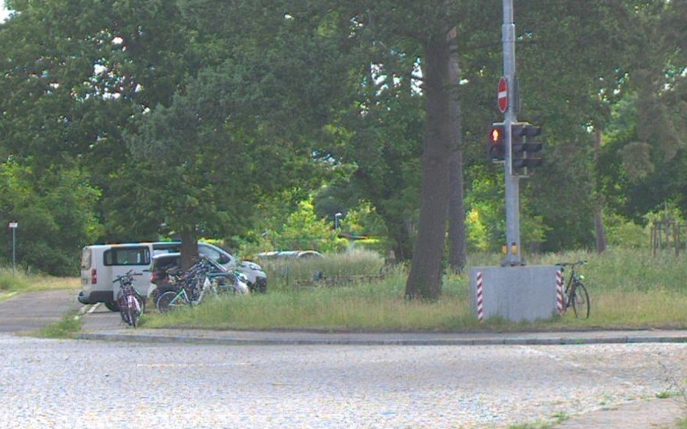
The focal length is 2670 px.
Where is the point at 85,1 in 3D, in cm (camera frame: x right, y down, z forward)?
(-612, -502, 6322)

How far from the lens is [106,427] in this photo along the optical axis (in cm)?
2261

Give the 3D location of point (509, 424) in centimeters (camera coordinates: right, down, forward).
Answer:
(144, 182, 2322)

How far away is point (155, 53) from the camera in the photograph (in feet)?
217

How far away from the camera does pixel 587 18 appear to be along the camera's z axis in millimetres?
53212

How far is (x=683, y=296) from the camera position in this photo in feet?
163

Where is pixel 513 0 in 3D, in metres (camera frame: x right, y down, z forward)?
(3.07, -3.83, 48.28)

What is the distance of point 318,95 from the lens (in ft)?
174

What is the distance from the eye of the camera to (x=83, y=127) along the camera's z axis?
6396 cm

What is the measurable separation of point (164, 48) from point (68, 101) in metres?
2.66

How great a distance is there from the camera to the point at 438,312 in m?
45.9

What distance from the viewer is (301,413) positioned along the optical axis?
24479 mm

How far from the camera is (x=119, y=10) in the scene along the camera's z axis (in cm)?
6215
